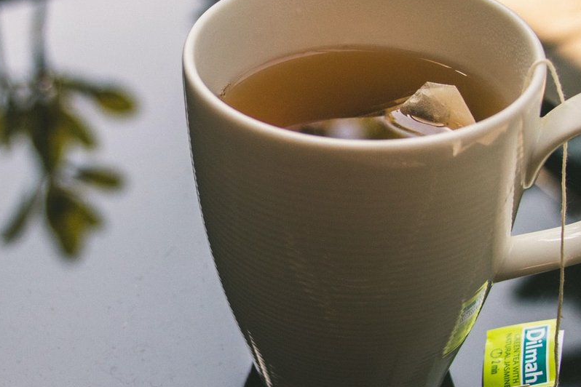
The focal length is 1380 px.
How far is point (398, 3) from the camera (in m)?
0.369
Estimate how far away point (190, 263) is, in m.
0.416
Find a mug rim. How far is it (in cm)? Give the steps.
Pixel: (405, 142)
Endpoints: (182, 65), (542, 79)
Size in the image = sqrt((542 - 182)^2 + (79 - 65)^2) = 360 px
Physical size: about 8.1 cm
Depth = focal length * physical size / size in the image = 1380 * 8.1 / 360 = 31.1 cm
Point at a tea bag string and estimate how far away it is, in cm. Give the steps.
Pixel: (563, 182)
Endpoints: (547, 58), (559, 328)
Size in the image = sqrt((559 - 547)^2 + (328 - 58)^2) = 270 px
Physical size: about 6.8 cm
Depth = focal length * physical size / size in the image = 1380 * 6.8 / 270 = 34.8 cm
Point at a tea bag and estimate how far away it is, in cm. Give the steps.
Pixel: (400, 118)
Endpoints: (291, 129), (466, 106)
Size in the image = sqrt((466 - 291)^2 + (129 - 106)^2) = 177 px
Physical size: about 4.4 cm
Depth = focal length * physical size / size in the image = 1380 * 4.4 / 177 = 34.3 cm
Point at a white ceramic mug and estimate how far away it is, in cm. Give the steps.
Pixel: (386, 206)
Endpoints: (246, 339), (532, 31)
Size in the image = sqrt((532 - 246)^2 + (339 - 31)^2) = 420 px
Physical size: about 10.0 cm
Depth = focal length * physical size / size in the image = 1380 * 10.0 / 420 = 32.9 cm
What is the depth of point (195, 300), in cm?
40.3
